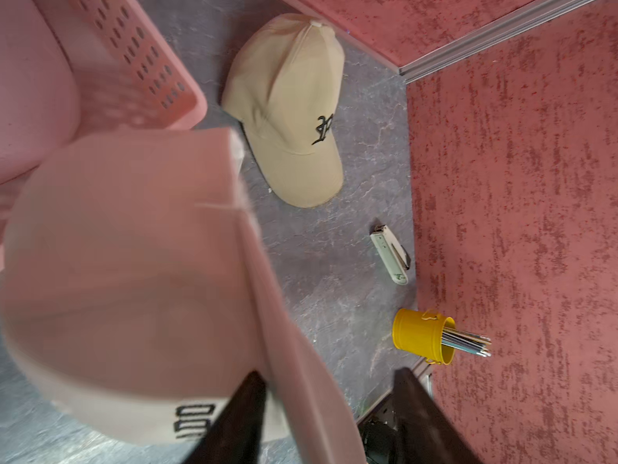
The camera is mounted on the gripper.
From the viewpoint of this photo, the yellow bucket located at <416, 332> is 58 cm away.
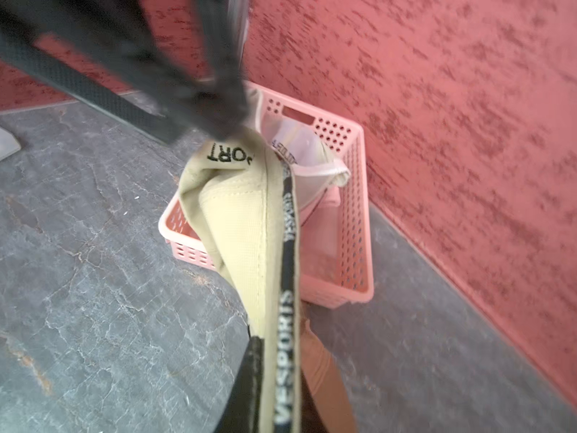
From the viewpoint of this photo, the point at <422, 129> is 42 cm away.
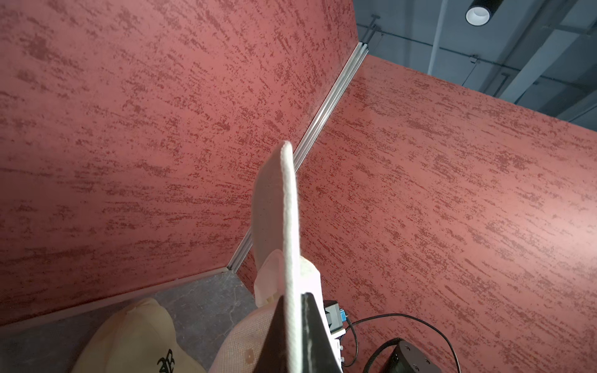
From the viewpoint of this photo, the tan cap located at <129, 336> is 36 cm away.
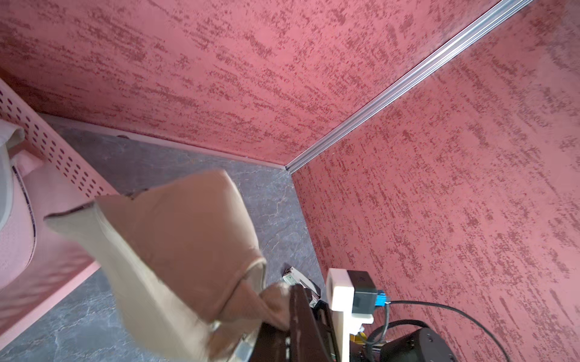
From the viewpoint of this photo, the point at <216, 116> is 54 cm away.
